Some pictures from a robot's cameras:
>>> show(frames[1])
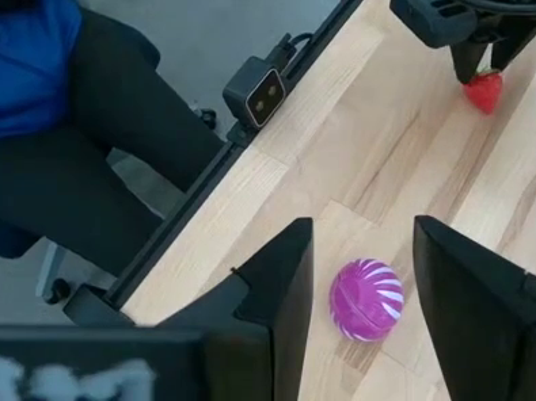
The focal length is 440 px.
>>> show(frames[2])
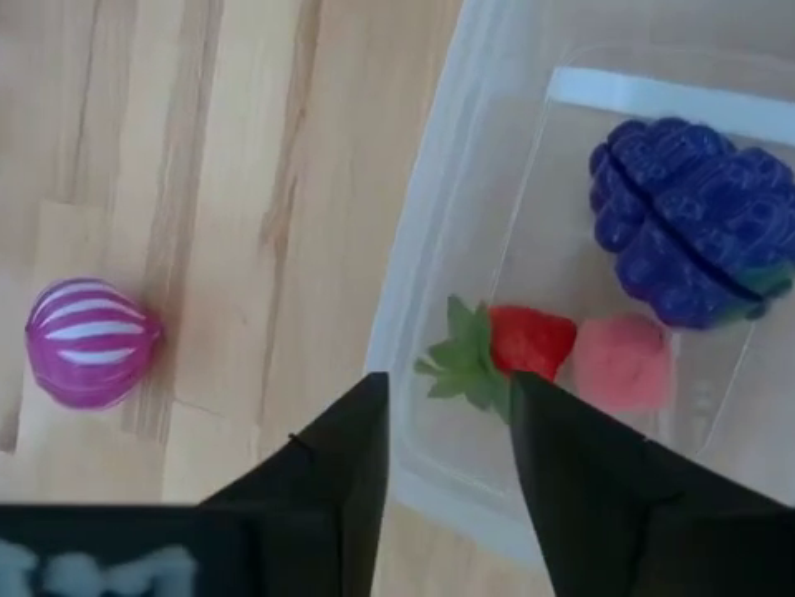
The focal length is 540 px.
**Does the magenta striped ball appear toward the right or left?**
Left

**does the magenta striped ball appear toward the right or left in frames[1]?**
Right

